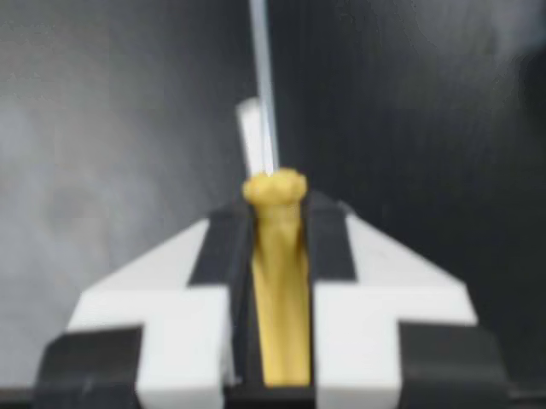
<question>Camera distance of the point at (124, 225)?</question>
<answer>The point at (124, 225) sits about 9 in away.</answer>
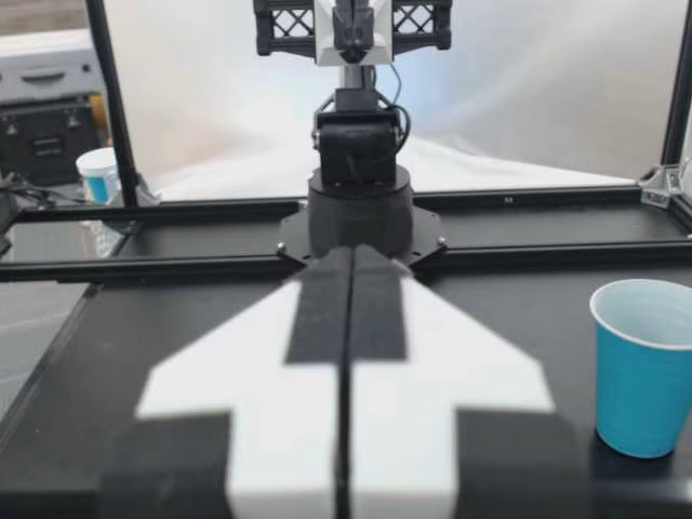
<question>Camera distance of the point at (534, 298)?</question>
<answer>The point at (534, 298) sits about 30 in away.</answer>
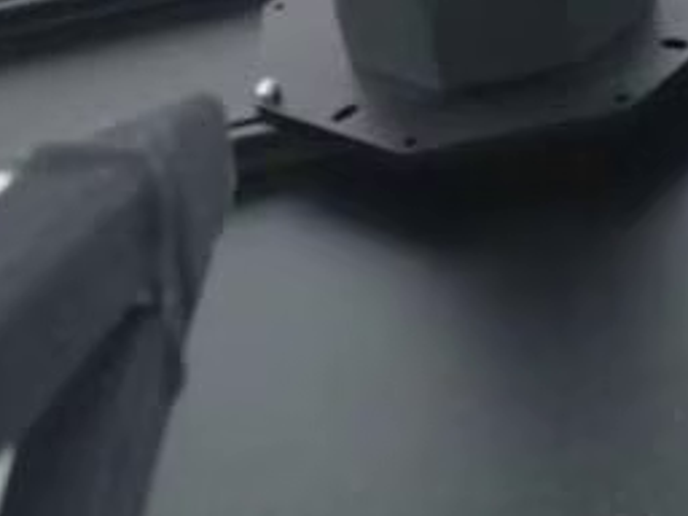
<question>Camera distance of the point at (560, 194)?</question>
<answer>The point at (560, 194) sits about 25 in away.</answer>
